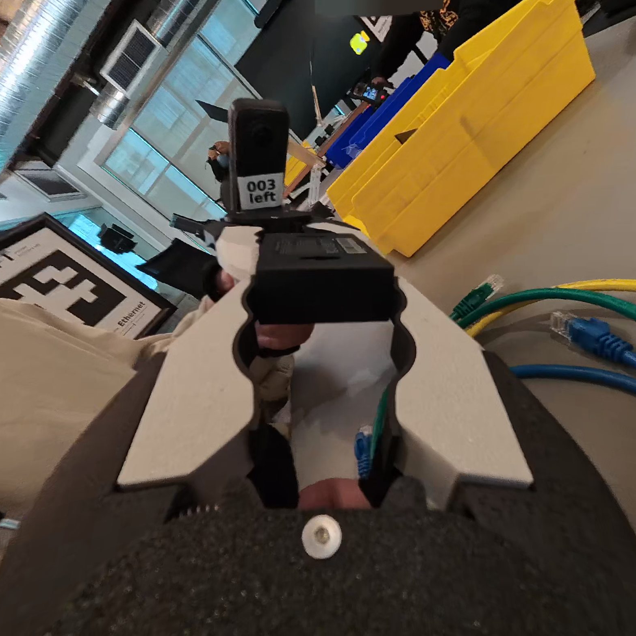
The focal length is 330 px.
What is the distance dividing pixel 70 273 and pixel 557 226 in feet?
2.561

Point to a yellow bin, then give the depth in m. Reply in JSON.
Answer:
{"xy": [465, 157], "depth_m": 0.343}

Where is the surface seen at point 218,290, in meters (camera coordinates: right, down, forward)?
(-0.086, -0.024, 0.288)

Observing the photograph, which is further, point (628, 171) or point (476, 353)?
point (628, 171)

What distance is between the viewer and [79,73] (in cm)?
372.9

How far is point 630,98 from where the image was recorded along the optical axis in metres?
0.270

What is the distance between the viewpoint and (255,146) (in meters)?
0.251

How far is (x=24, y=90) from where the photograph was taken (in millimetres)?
2717

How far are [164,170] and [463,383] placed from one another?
578.2cm

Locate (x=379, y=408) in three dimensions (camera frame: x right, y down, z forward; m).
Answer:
(0.045, 0.065, 0.236)

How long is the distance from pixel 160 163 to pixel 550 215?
567.6 cm

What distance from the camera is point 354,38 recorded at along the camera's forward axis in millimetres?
3084

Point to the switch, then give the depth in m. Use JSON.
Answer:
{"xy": [318, 263], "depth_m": 0.127}

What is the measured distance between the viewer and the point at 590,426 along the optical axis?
14.7cm

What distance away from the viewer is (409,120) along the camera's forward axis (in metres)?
0.498

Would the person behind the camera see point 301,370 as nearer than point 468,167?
No

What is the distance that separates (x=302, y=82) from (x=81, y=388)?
392.6 cm

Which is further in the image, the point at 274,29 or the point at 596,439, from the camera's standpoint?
the point at 274,29

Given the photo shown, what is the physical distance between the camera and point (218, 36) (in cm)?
422.3
